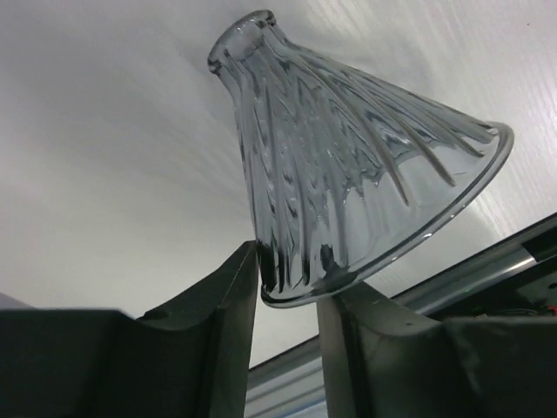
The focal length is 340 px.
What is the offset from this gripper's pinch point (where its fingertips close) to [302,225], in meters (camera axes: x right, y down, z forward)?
(0.005, -0.014, -0.037)

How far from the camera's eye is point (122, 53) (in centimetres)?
14.2

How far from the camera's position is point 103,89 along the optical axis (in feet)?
0.494

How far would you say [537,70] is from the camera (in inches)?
6.05

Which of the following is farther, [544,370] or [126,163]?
[126,163]

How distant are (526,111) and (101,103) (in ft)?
0.669

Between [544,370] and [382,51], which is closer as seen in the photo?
[544,370]

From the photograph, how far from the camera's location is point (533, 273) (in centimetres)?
23.6

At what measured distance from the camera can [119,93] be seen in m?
0.152

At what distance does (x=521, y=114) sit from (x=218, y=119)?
0.150 m

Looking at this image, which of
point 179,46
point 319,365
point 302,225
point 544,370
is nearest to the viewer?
point 544,370

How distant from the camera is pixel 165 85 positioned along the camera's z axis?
0.151m

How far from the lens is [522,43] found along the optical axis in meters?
0.146

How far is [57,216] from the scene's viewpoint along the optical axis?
19.3 cm

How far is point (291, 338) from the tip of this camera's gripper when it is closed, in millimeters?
156

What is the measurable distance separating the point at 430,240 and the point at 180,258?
16.1cm

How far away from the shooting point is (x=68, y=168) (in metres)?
0.174

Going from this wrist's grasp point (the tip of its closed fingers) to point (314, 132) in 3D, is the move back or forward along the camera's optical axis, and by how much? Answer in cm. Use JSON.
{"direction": "back", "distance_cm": 3.5}

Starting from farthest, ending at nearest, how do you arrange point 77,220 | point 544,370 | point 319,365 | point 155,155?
point 77,220 > point 155,155 > point 319,365 > point 544,370

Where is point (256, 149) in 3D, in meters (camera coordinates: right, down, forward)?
(-0.010, -0.022, 0.124)

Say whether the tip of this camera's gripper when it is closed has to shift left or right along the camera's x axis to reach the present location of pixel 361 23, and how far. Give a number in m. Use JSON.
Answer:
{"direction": "right", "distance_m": 0.031}

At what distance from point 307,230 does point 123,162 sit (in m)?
0.114

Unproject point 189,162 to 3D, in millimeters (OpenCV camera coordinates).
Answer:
(-48, -24, 175)

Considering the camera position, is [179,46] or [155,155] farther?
[155,155]

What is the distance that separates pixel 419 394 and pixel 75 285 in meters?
0.254

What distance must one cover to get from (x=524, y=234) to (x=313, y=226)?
0.184 meters

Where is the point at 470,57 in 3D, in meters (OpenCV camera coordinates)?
(0.083, -0.067, 0.149)
